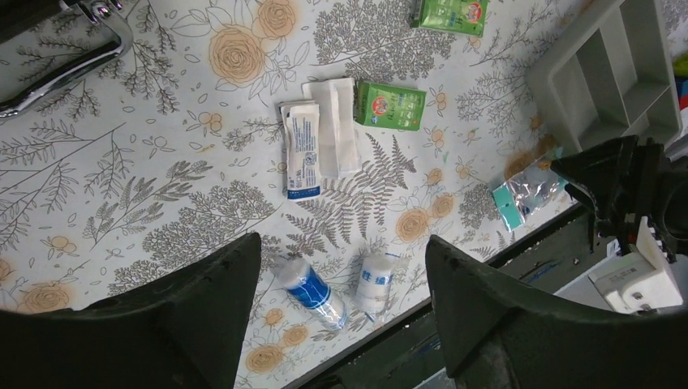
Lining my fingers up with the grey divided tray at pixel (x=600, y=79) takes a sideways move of 28.1 centimeters to the right.
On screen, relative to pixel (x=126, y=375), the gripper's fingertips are higher.
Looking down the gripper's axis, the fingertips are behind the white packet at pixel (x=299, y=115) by 14.6 centimeters.
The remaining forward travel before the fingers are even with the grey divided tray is 26.2 centimeters.
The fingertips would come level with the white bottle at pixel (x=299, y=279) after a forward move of 6.4 centimeters.
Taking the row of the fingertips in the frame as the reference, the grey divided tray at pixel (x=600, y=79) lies above it.
